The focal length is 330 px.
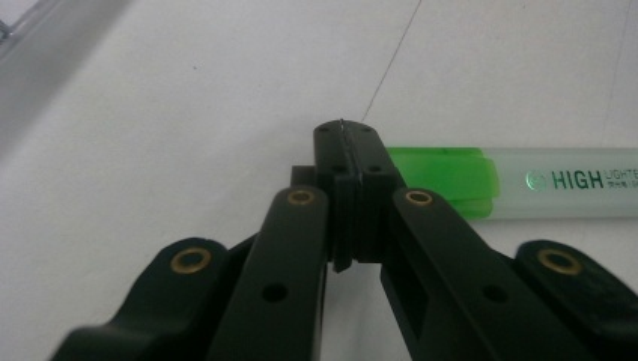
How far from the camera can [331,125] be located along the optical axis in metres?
0.114

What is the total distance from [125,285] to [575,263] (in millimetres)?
111

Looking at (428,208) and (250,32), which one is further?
(250,32)

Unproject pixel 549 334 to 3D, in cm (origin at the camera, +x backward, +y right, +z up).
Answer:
(-4.7, 3.4, -2.2)

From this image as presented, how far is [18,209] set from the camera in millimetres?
95

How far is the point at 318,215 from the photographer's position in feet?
0.241

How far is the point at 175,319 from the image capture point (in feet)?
0.167

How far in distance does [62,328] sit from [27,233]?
0.029 meters

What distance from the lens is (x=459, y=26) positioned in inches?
5.37

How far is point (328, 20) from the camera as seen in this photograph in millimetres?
127

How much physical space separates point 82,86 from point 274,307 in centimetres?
10.3

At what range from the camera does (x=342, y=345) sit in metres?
0.099

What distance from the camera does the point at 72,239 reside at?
9.5cm

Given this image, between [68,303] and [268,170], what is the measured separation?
0.068 meters

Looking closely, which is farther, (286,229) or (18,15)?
(18,15)

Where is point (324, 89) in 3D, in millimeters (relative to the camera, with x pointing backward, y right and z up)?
(-118, 2, 33)

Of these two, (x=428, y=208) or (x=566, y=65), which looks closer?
(x=428, y=208)

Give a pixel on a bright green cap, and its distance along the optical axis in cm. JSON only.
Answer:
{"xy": [453, 178], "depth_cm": 9.8}
